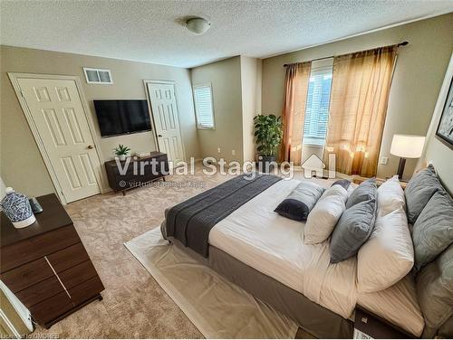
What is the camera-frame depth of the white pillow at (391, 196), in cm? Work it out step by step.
Edges: (397, 175), (378, 216)
Actual span across the line of sight ≈ 35.1 cm
Apparent span = √((397 − 378)² + (216 − 175)²) = 45 px
Focal length ≈ 190 px
Distance = focal length × actual span / apparent span = 190 × 35.1 / 45 = 148.2 cm
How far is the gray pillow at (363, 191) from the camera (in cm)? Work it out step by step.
Edges: (346, 202), (376, 191)
Actual span across the line of sight ≈ 26.4 cm
Apparent span = √((376 − 346)² + (202 − 191)²) = 32 px
Distance = focal length × actual span / apparent span = 190 × 26.4 / 32 = 156.8 cm
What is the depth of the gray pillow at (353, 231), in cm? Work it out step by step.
Edges: (369, 199), (335, 263)
Actual span across the line of sight ≈ 44.2 cm
Apparent span = √((369 − 335)² + (263 − 199)²) = 72 px
Distance = focal length × actual span / apparent span = 190 × 44.2 / 72 = 116.6 cm
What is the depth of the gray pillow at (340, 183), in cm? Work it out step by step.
Edges: (333, 182), (349, 186)
Actual span across the line of sight ≈ 17.0 cm
Apparent span = √((349 − 333)² + (186 − 182)²) = 16 px
Distance = focal length × actual span / apparent span = 190 × 17.0 / 16 = 201.9 cm
